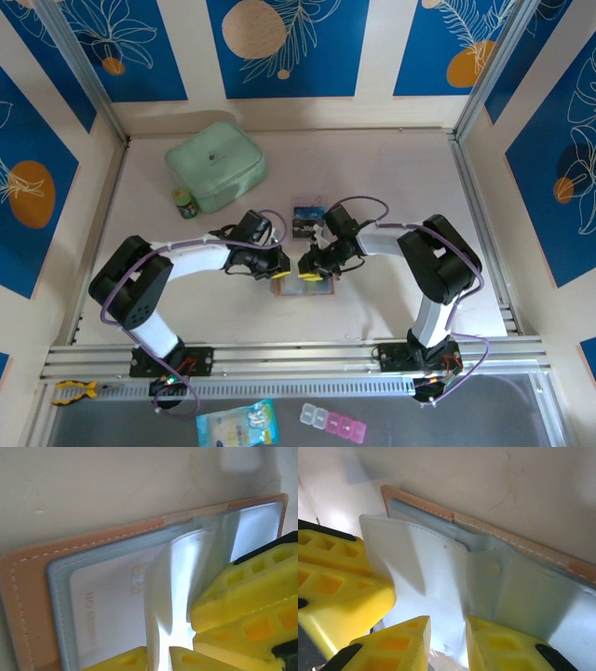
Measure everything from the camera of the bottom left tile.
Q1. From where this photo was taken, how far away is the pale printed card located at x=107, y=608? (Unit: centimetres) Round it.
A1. 10 centimetres

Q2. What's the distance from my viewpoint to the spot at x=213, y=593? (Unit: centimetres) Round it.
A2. 13 centimetres

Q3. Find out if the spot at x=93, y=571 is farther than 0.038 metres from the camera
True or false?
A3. true

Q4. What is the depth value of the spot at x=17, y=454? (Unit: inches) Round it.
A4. 3 inches

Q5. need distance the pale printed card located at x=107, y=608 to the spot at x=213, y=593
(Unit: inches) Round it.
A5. 2 inches

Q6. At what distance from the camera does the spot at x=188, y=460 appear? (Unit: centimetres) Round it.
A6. 10 centimetres

